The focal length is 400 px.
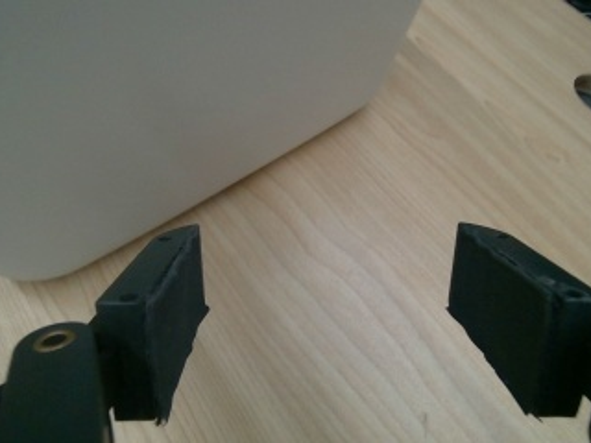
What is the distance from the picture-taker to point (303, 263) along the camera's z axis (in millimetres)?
210

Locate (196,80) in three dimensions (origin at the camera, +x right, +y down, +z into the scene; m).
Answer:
(-0.034, -0.048, 0.136)

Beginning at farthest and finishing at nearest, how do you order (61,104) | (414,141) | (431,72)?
1. (431,72)
2. (414,141)
3. (61,104)

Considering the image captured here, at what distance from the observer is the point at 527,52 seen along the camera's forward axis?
0.33m

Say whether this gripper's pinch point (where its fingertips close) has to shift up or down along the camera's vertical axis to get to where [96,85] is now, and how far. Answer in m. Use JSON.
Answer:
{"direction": "up", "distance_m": 0.045}

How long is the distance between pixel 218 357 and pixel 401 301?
9.6cm

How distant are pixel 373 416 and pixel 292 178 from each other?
0.13 metres

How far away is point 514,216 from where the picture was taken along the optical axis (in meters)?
0.25

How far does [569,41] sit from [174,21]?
0.38 meters

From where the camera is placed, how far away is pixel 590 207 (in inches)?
10.32

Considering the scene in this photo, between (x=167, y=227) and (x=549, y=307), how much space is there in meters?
0.18

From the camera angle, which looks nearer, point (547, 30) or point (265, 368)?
point (265, 368)

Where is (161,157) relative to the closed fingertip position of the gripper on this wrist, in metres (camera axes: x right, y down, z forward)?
(-0.062, -0.032, 0.048)

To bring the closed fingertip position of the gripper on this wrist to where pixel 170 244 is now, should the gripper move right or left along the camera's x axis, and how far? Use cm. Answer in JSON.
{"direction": "left", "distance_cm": 3.5}

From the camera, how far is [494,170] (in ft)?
0.86

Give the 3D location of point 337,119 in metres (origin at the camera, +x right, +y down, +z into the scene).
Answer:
(0.025, -0.062, 0.245)

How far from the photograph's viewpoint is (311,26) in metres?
0.15

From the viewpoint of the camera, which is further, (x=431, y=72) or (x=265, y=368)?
(x=431, y=72)

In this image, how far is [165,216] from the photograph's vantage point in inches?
7.72

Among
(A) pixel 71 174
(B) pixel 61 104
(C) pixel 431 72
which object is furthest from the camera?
(C) pixel 431 72

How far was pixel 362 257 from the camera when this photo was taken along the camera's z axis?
21.7 centimetres

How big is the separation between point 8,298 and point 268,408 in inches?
4.98

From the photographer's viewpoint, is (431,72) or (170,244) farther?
(431,72)

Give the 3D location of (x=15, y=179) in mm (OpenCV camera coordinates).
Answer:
(-87, -13, 123)

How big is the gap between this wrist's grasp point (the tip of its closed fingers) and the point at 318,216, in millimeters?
113

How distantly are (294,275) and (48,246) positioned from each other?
0.361 feet

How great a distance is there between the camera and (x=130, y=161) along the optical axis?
0.492ft
